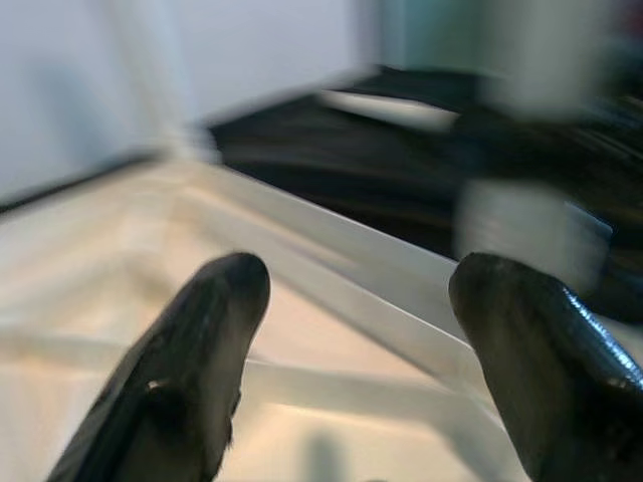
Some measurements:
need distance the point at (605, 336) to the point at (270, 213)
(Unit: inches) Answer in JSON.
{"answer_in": 11}
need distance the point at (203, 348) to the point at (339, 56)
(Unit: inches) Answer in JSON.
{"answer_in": 35}
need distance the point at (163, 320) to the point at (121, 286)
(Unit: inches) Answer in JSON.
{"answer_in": 10}
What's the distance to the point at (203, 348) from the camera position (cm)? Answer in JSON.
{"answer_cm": 6}
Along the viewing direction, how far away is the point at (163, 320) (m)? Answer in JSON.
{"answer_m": 0.07}
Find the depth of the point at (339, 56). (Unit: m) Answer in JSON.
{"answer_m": 0.86}
